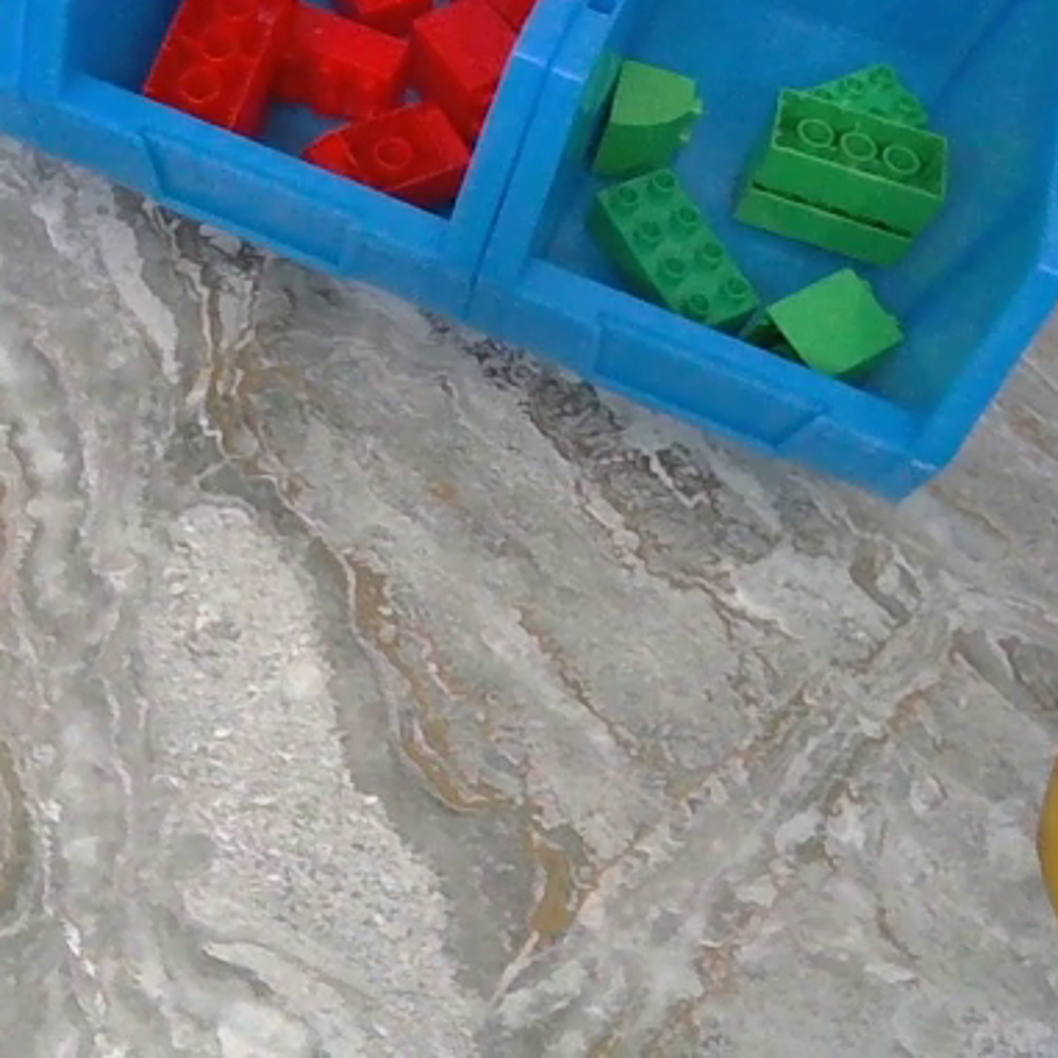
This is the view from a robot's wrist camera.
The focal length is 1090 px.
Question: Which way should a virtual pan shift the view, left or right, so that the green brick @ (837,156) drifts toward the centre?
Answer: right

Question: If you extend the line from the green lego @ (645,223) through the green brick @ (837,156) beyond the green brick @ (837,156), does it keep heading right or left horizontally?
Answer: right

